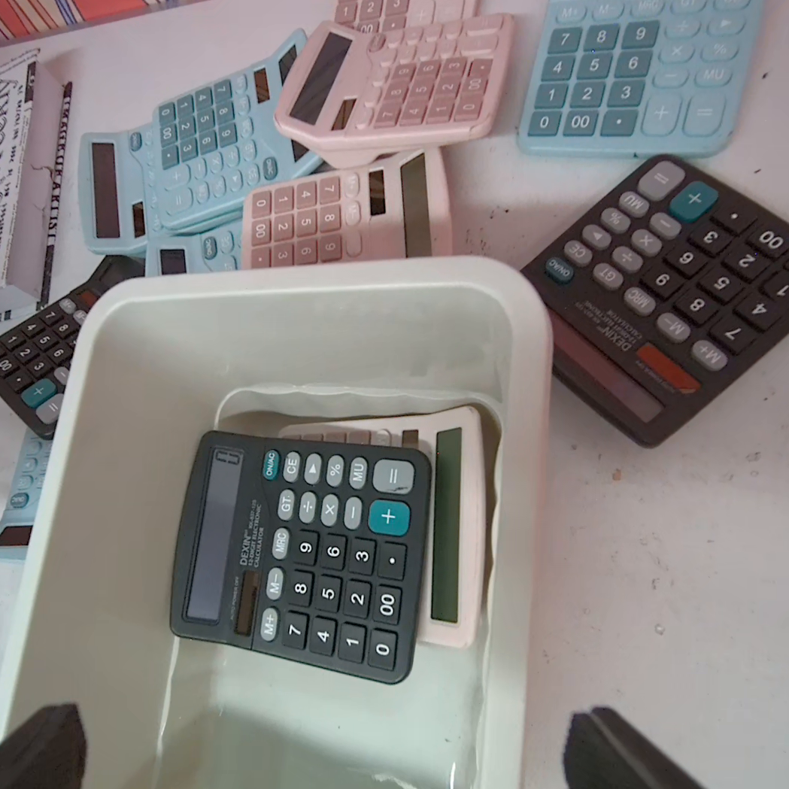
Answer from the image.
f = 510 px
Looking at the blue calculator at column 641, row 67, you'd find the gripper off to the left in this shot.
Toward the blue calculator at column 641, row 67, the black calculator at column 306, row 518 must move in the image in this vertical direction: up.
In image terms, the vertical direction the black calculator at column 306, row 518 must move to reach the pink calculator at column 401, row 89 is up.
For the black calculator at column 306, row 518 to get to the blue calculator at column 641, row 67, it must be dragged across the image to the right.
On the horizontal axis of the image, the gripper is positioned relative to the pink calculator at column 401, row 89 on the left.
